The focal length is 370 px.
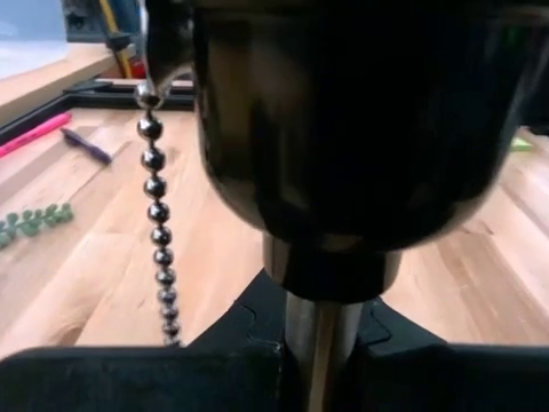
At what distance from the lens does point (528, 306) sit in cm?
26.8

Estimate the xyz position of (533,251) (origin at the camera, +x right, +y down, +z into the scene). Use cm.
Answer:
(22.7, 4.0, 32.6)

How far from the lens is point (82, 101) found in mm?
605

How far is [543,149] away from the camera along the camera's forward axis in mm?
522

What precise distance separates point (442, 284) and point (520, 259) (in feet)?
0.281

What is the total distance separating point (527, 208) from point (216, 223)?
32.1 centimetres

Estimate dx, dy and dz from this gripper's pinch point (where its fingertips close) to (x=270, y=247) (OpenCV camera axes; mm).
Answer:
(-9, -13, -49)

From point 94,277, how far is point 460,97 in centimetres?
29.2

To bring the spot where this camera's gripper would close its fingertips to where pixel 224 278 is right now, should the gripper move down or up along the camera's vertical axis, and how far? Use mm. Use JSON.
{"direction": "down", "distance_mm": 35}

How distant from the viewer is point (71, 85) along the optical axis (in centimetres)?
64.5

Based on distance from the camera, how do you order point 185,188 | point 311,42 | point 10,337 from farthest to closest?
point 185,188 > point 10,337 > point 311,42

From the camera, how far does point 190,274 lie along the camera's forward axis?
284 millimetres

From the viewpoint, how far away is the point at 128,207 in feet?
1.206

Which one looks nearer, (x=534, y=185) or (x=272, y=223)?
(x=272, y=223)

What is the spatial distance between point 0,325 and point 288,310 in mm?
260

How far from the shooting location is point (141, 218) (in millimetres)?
352

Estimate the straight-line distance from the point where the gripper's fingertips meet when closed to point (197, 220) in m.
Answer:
0.250

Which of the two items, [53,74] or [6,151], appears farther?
[53,74]

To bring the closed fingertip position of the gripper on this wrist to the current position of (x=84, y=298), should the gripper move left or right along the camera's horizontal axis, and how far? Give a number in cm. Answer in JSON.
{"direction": "left", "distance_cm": 14.4}

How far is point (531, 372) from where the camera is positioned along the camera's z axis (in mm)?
35

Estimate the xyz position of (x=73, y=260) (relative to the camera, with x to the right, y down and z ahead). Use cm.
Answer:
(-16.3, 4.4, 29.6)

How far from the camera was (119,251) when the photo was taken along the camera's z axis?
0.308 metres

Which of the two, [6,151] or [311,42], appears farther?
[6,151]

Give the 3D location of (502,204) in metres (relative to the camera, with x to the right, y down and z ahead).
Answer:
(0.241, -0.002, 0.394)

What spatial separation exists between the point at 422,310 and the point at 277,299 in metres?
0.220

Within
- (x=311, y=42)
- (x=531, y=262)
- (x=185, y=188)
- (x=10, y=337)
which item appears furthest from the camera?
(x=185, y=188)

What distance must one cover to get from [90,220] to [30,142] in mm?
231
